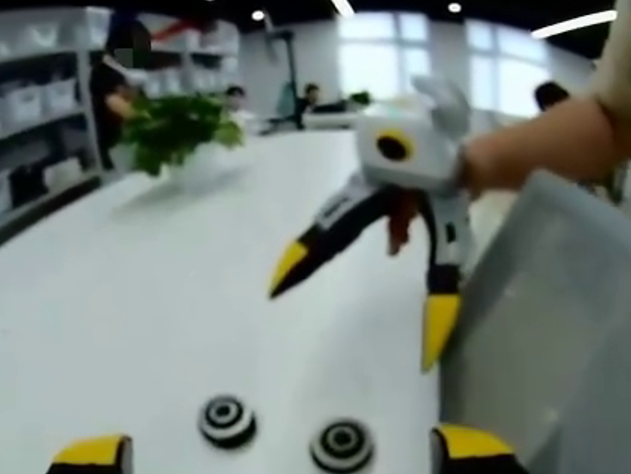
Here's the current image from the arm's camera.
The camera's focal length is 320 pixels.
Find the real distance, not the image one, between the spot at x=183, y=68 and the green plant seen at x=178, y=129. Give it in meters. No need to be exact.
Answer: Somewhere around 2.92 m.
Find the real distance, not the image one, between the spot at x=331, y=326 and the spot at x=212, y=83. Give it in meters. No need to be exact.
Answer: Somewhere around 3.91 m.
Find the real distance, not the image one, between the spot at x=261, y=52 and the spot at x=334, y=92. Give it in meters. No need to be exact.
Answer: Somewhere around 1.25 m.
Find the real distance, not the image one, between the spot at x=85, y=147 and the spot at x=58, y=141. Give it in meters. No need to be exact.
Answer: Somewhere around 0.30 m.
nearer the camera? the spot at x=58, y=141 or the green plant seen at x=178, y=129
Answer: The green plant seen at x=178, y=129, it seems.
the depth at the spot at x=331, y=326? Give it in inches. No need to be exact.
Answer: About 13 in.
